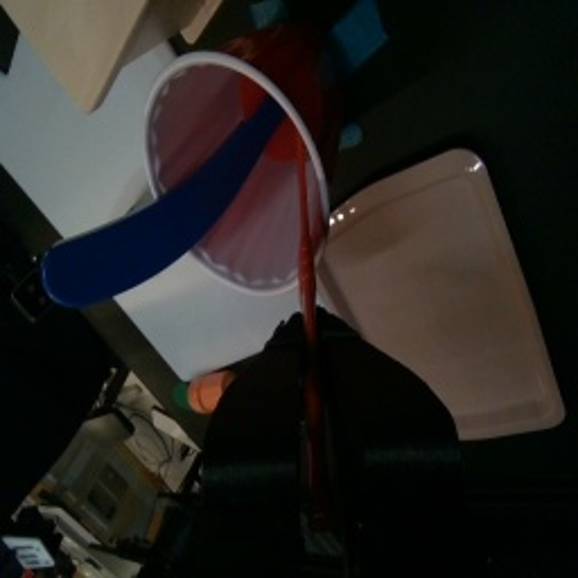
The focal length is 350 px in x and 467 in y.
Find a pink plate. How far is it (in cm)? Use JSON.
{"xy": [450, 283], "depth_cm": 28.2}
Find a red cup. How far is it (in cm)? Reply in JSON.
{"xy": [195, 123], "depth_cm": 20.0}
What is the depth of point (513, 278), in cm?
25.6
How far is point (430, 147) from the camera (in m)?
0.24
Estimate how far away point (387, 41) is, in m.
0.22
